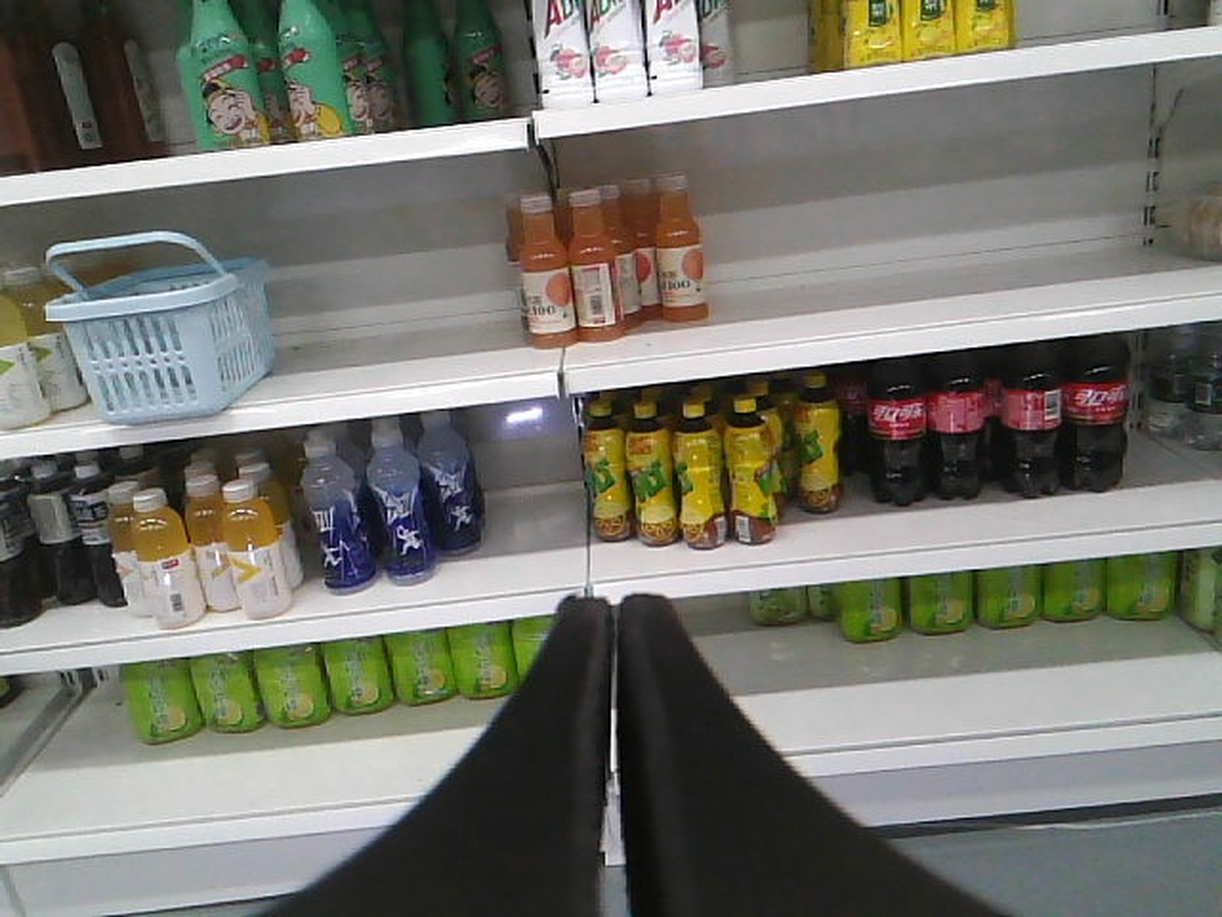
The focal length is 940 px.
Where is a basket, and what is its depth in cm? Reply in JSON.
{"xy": [172, 342], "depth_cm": 108.9}
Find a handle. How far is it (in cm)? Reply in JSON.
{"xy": [159, 237], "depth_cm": 106.1}
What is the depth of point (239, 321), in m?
1.185
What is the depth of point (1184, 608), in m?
1.412
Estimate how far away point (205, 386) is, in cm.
111.7
